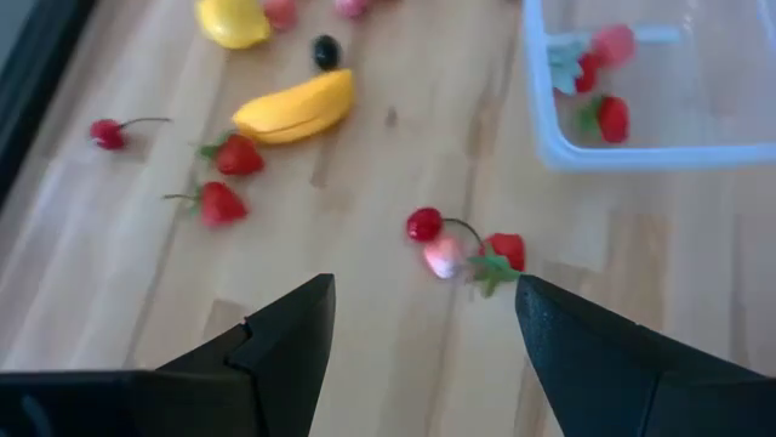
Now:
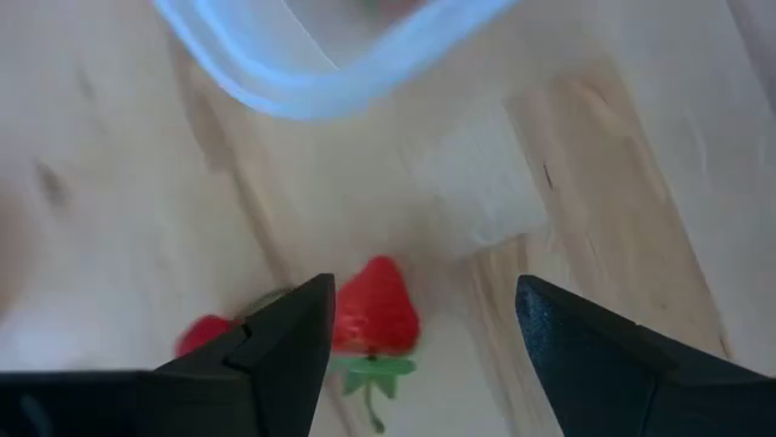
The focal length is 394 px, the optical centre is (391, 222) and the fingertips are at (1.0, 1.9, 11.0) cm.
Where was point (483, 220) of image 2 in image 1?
[570, 252]
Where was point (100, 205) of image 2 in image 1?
[406, 139]
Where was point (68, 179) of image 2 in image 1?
[401, 120]
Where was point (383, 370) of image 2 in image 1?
[499, 277]
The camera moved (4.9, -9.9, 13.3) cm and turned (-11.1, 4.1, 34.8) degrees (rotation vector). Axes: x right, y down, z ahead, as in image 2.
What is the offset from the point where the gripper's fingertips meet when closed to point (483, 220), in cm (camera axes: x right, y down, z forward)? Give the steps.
Match in image 1: (570, 252)
Lens distortion: small
Corrected for the turn = (570, 252) rotated by (11.1, -4.1, -34.8) degrees = (506, 80)
Parallax in y = 80 - 220 = -140 px
Pixels from centre = 80 - 222 = -142 px
Depth = (focal length * move down - pixels from centre * move ahead) / parallax = (394 * (-9.9) - (-142) * 13.3) / (-140) = (-3900.6 - (-1888.6)) / (-140) = -2012 / (-140) = 14.4 cm
Right of the camera = (x - centre x) * depth / focal length = (483 - 391) * 14.4 / 394 = 3.4 cm
Down from the camera = (y - centre y) * depth / focal length = (220 - 222) * 14.4 / 394 = -0.1 cm
Offset = (right, down, depth) - fingertips = (3.4, -0.1, 14.4) - (1.0, 1.9, 11.0) = (2.4, -2.0, 3.4) cm
Would closing now pinch that exact spot? no
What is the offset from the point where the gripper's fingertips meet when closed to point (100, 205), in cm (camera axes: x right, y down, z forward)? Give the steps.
Match in image 1: (406, 139)
Lens distortion: small
Corrected for the turn = (406, 139) rotated by (11.1, -4.1, -34.8) degrees = (303, 75)
Parallax in x = 303 - 100 = 203 px
Pixels from centre = 303 - 391 = -88 px
Depth = (focal length * move right - pixels from centre * move ahead) / parallax = (394 * 4.9 - (-88) * 13.3) / 203 = (1930.6 - (-1170.4)) / 203 = 3101 / 203 = 15.3 cm
Right of the camera ≈ -11.5 cm
Down from the camera ≈ -0.6 cm
Offset = (right, down, depth) - fingertips = (-11.5, -0.6, 15.3) - (1.0, 1.9, 11.0) = (-12.5, -2.5, 4.3) cm
Would closing now pinch that exact spot? no
